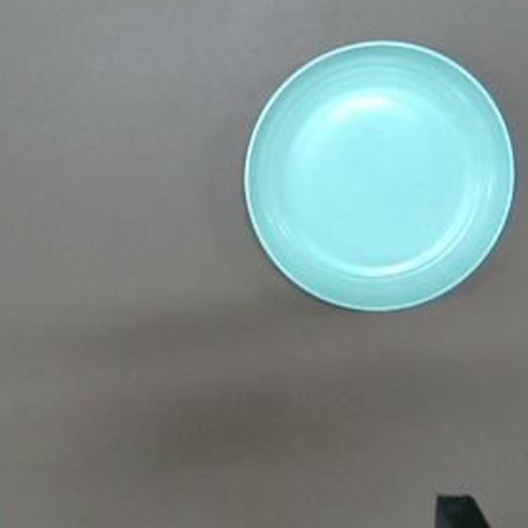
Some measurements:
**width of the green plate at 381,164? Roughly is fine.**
Width-wise, the green plate at 381,164 comes in at 8 in.

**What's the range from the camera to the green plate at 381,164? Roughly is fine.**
Measured from the camera, the green plate at 381,164 is 22 in away.

